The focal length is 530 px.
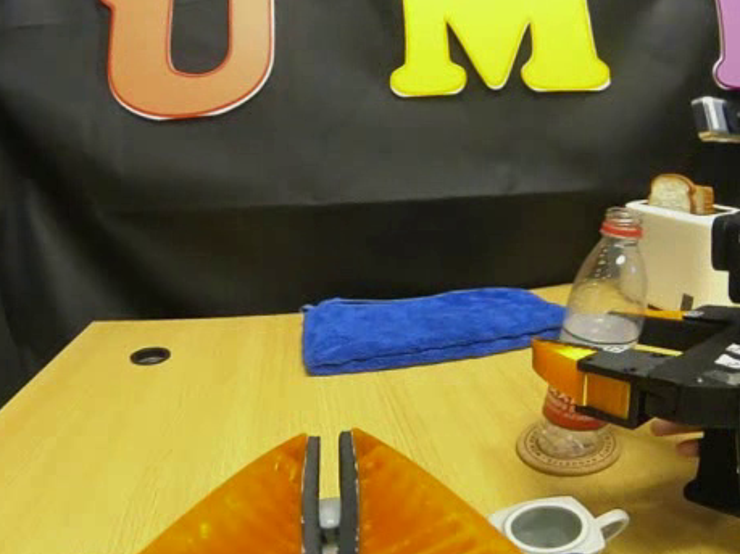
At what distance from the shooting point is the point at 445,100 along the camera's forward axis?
696 mm

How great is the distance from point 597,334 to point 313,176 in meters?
0.499

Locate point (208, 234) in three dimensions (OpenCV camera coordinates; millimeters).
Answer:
(-237, -69, 728)

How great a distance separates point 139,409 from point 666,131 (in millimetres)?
853

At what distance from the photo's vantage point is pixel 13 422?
41.8cm

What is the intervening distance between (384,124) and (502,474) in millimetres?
540

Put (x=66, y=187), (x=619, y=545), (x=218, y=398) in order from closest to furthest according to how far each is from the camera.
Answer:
(x=619, y=545) → (x=218, y=398) → (x=66, y=187)

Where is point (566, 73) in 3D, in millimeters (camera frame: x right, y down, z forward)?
(302, -338, 678)

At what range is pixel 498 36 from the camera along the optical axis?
0.666m

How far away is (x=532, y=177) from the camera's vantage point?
720 mm

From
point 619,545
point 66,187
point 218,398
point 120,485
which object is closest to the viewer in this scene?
point 619,545

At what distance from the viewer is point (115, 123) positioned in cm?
67.8

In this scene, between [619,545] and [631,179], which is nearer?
[619,545]

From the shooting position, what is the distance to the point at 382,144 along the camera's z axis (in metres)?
0.706

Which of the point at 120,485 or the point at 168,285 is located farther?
the point at 168,285

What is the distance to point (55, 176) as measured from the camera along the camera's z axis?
27.15 inches

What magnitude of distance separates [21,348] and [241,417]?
21.21 inches

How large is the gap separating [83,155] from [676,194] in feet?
2.907

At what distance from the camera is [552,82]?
0.684 m

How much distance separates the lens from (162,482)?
365mm

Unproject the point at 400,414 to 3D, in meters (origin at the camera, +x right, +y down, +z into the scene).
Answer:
(0.031, 0.153, 0.485)

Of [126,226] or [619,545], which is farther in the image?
[126,226]

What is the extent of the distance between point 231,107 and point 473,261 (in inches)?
17.39
